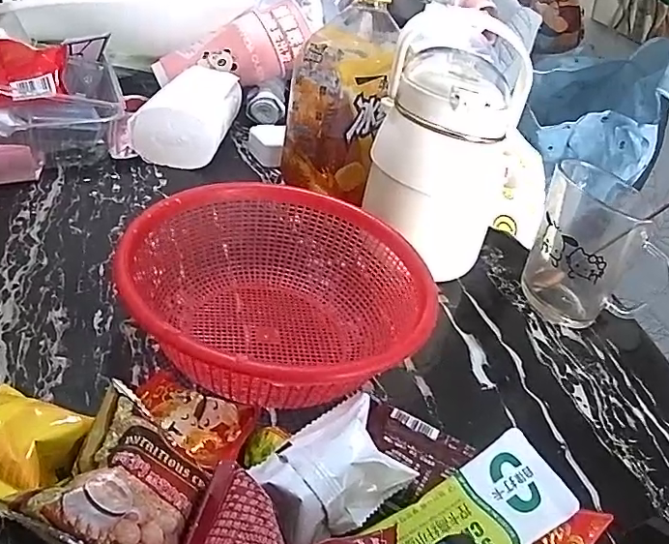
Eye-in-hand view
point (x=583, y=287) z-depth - 16.6 in
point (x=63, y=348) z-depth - 12.3 in
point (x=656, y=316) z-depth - 26.6 in
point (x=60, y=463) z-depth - 8.9 in
